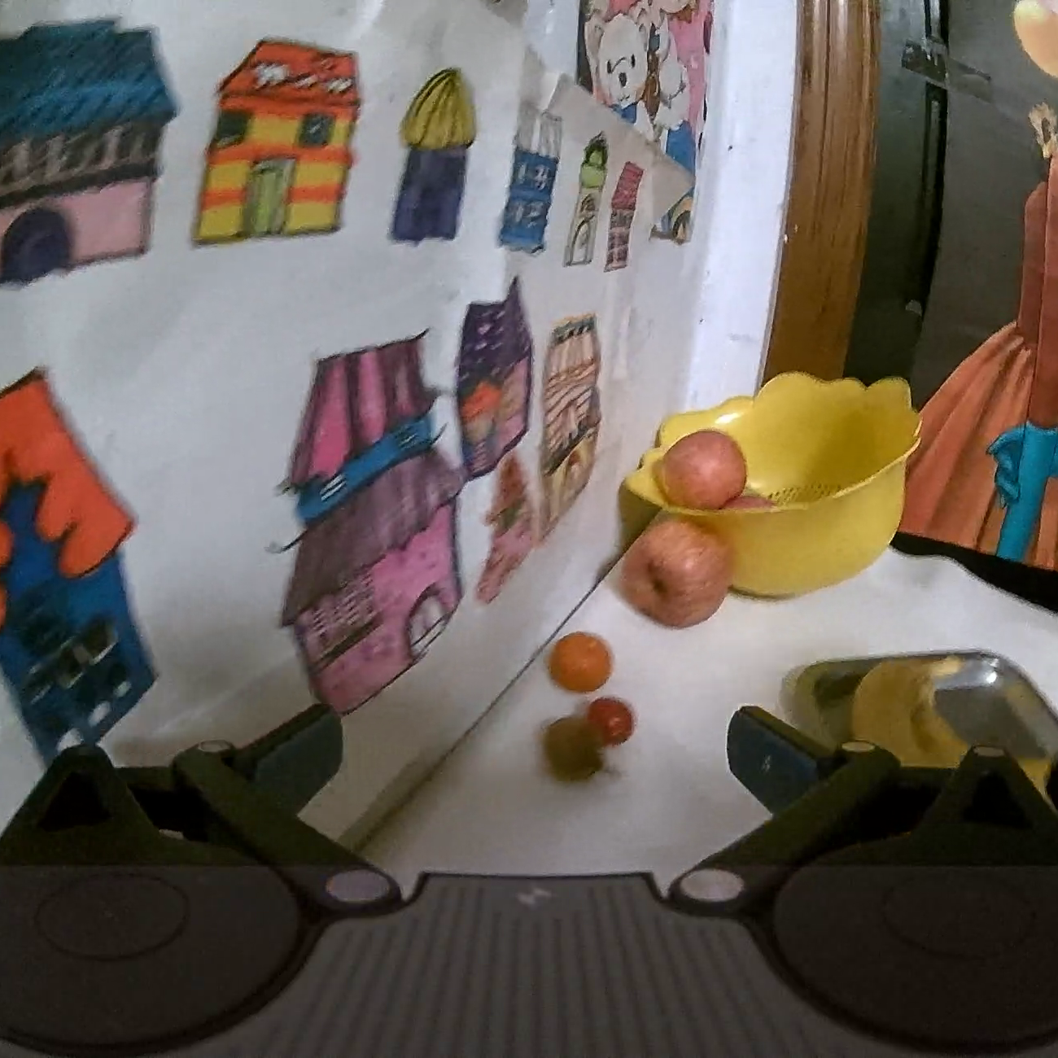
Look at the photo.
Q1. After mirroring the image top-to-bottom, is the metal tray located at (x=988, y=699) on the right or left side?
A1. right

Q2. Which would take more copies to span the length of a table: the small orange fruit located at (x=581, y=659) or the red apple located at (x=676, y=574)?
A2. the small orange fruit

